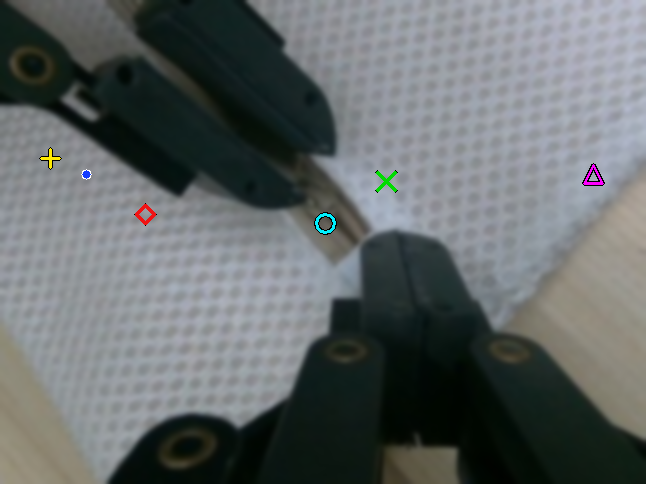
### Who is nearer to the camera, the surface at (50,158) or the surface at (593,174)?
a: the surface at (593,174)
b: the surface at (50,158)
a

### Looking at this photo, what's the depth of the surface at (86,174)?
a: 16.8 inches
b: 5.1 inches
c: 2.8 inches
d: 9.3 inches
b

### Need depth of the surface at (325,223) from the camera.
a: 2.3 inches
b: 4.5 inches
b

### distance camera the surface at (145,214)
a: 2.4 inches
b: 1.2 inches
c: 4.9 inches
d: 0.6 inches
c

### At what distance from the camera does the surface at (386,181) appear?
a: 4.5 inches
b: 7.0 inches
a

